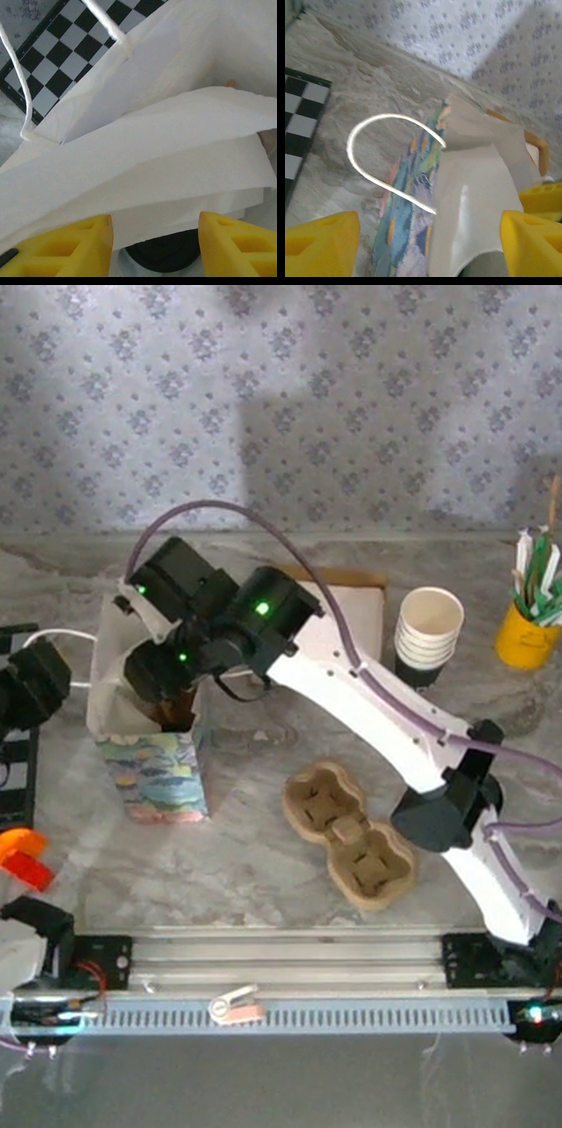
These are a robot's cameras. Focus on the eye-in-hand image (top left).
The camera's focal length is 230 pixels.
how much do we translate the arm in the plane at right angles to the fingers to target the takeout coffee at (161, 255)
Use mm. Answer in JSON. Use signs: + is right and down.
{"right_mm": 7, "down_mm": 118}

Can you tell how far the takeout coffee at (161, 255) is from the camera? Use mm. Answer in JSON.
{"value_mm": 211}

